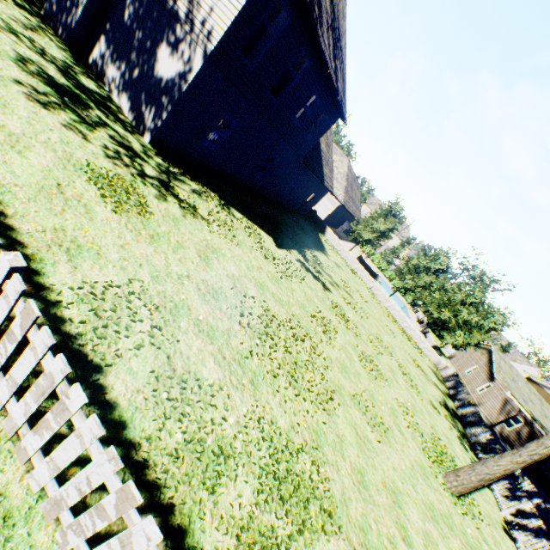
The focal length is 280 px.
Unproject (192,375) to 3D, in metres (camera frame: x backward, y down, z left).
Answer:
(-4.68, 1.72, 1.40)

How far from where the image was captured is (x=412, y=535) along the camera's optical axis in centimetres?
625

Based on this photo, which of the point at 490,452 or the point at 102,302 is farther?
the point at 490,452

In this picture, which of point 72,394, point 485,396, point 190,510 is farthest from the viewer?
point 485,396

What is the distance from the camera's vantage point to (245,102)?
1128 centimetres

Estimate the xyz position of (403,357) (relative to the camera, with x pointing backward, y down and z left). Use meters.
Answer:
(-18.38, 5.48, -8.58)

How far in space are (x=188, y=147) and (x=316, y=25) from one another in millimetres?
6591

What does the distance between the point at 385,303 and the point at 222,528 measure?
88.9ft

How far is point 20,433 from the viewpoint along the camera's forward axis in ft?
8.36

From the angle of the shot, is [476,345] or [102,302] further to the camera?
[476,345]

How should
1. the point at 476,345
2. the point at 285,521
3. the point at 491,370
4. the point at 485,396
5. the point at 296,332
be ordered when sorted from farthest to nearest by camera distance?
the point at 491,370 → the point at 485,396 → the point at 476,345 → the point at 296,332 → the point at 285,521

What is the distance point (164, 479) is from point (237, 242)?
302 inches

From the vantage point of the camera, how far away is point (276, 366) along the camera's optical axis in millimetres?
6648

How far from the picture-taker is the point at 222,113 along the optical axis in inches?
433

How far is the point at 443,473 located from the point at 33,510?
12122 mm

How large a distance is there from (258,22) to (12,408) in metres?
11.5

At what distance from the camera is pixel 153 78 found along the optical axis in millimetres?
9656

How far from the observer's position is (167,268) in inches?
239

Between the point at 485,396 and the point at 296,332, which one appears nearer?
the point at 296,332

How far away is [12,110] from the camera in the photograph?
5.74 metres

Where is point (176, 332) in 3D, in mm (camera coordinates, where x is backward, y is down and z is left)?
(-5055, 1050, 1809)

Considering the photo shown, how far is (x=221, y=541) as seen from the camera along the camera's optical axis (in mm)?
3361

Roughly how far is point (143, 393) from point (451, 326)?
1234 inches
